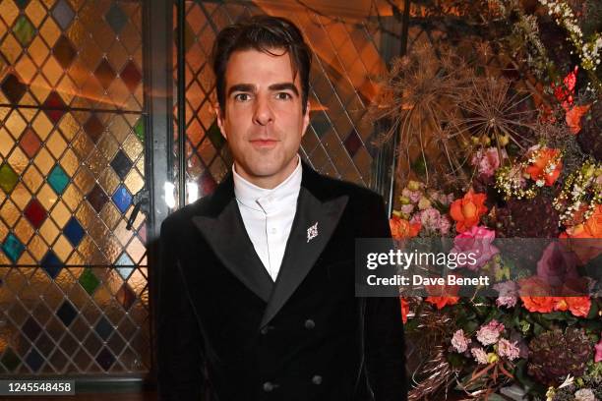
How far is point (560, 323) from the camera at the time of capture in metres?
0.94

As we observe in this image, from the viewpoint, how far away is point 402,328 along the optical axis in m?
1.12

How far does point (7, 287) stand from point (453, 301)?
68.8 inches

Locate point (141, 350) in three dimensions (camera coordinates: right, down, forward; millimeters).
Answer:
(-647, 608, 2066)

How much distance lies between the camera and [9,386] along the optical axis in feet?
6.44

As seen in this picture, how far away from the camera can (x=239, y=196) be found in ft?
3.49

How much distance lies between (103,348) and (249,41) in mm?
1575

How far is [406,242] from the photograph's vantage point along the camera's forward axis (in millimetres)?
1170

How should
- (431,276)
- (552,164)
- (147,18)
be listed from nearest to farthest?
(552,164)
(431,276)
(147,18)

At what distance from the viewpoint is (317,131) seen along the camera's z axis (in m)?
2.09

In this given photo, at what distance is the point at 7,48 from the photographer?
75.3 inches

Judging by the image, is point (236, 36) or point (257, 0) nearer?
point (236, 36)

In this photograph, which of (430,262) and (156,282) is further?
(156,282)

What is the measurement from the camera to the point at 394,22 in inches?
79.5

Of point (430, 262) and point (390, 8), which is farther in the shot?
point (390, 8)

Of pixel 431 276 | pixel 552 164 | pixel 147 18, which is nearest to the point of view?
pixel 552 164

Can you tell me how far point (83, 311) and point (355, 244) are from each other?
55.8 inches

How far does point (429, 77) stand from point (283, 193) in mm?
464

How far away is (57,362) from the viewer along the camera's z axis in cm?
204

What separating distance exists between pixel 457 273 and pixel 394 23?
1.29m

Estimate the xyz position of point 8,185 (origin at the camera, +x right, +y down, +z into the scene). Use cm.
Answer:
(-112, -6, 196)

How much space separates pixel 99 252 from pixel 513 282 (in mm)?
1601

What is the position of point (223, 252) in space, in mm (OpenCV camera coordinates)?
(-156, 104, 1029)
